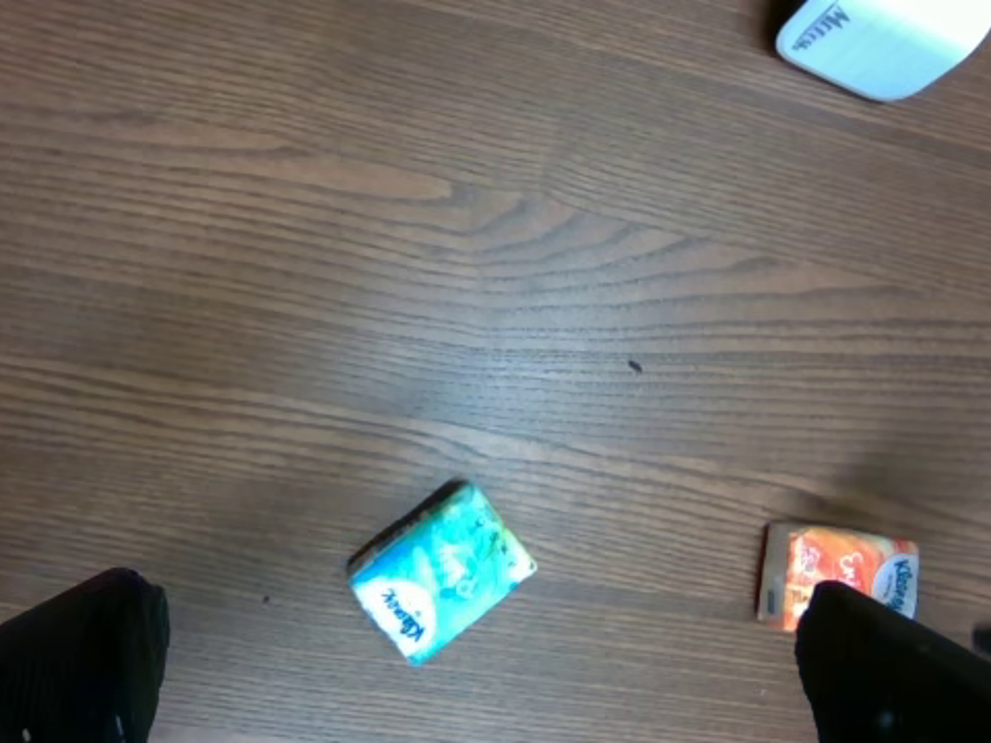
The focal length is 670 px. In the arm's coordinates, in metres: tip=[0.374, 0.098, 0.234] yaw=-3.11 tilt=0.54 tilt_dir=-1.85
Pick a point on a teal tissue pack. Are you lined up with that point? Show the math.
Teal tissue pack: at (438, 570)
Going straight down, the gripper lands at: (384, 466)
Gap right in the image: about 0.025 m
Gap up in the image: about -0.046 m
Image right, in the arm's axes = (cos(yaw), sin(yaw)) = (cos(-3.11), sin(-3.11)) = (-1.000, -0.032)
Image up, in the arm's axes = (-sin(yaw), cos(yaw)) = (0.032, -1.000)
Move = gap right * image right + gap up * image up = 0.025 * (-1.000, -0.032) + (-0.046) * (0.032, -1.000) = (-0.026, 0.045) m
New position = tip + move = (0.374, 0.098) + (-0.026, 0.045) = (0.348, 0.143) m
Distance to move = sqrt((-0.026)^2 + 0.045^2) = 0.052 m
Lined up (within 0.02 m)? 0.052 >= 0.02, so no
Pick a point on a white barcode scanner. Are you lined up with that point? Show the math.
White barcode scanner: at (874, 44)
Going straight down, the gripper lands at: (384, 466)
Gap right in the image: about 0.246 m
Gap up in the image: about 0.219 m
Image right, in the arm's axes = (cos(yaw), sin(yaw)) = (cos(-3.11), sin(-3.11)) = (-1.000, -0.032)
Image up, in the arm's axes = (-sin(yaw), cos(yaw)) = (0.032, -1.000)
Move = gap right * image right + gap up * image up = 0.246 * (-1.000, -0.032) + 0.219 * (0.032, -1.000) = (-0.239, -0.227) m
New position = tip + move = (0.374, 0.098) + (-0.239, -0.227) = (0.135, -0.129) m
Distance to move = sqrt((-0.239)^2 + (-0.227)^2) = 0.330 m
Lined up (within 0.02 m)? 0.330 >= 0.02, so no
